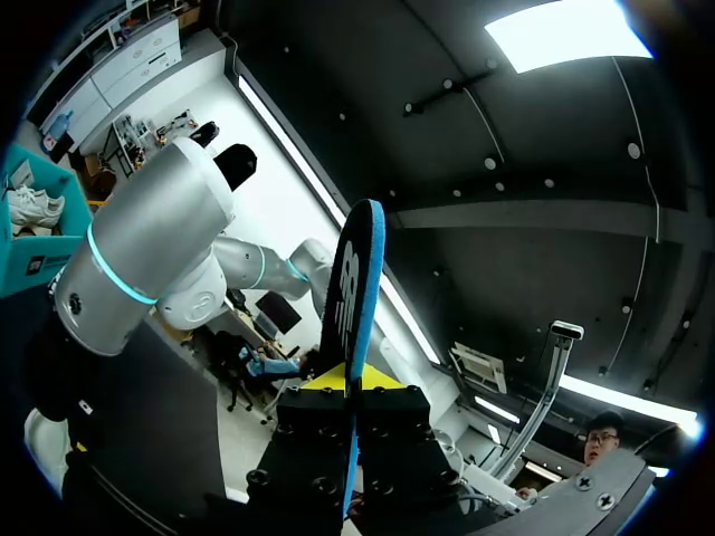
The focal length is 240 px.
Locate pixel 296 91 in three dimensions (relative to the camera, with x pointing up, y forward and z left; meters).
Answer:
(2.521, 2.457, 0.810)

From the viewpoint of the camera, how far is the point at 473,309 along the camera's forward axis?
3397 millimetres

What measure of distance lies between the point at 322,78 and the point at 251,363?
3768 millimetres

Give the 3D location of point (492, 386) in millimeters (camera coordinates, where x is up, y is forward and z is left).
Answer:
(-1988, 3309, -2404)

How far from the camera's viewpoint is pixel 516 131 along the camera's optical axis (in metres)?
1.333

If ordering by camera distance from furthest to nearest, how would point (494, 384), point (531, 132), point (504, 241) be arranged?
point (494, 384) > point (504, 241) > point (531, 132)

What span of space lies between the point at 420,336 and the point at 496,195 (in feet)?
9.638

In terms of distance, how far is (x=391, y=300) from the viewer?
385.4cm

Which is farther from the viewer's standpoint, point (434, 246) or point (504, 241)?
point (434, 246)

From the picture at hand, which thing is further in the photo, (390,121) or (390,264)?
(390,264)

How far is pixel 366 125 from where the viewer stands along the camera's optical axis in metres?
2.647

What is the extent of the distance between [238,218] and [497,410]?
5.752 meters

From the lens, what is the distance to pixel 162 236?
12.2 centimetres

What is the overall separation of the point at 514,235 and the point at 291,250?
278.2 centimetres

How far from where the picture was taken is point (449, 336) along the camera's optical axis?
4101 mm

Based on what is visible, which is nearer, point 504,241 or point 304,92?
point 504,241

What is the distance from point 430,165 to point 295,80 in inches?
88.22

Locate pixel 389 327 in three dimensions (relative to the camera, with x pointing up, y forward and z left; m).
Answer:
(-0.934, 4.012, -0.588)

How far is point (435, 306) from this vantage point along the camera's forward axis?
392.9 cm

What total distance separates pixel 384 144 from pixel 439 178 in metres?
0.862

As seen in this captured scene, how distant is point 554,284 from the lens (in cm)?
187.7

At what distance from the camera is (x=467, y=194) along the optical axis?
2.044 metres

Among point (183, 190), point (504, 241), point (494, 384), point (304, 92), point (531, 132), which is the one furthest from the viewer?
point (494, 384)
